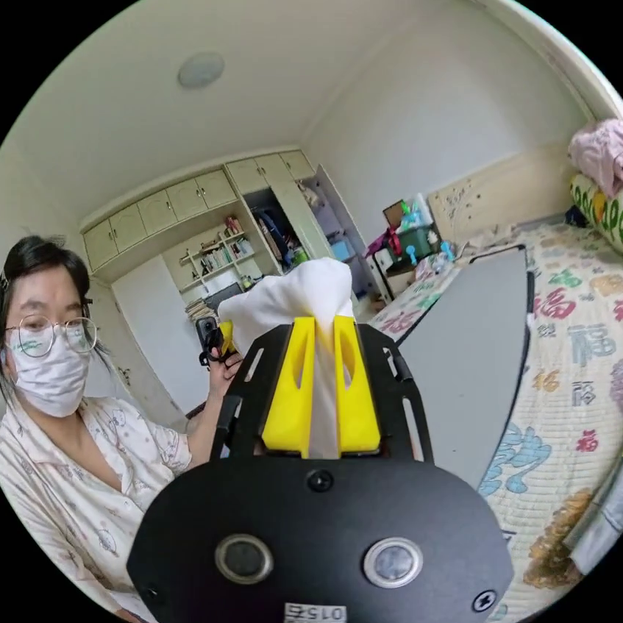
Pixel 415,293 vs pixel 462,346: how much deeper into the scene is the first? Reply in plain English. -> Seen from the camera, pixel 415,293 lies further off than pixel 462,346 by about 0.99 m.
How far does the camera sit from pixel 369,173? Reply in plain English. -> From the lens, pixel 369,173 is about 2.97 m away.
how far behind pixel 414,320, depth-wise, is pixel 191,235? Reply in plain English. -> In this image, pixel 191,235 is behind pixel 414,320 by roughly 2.29 m.
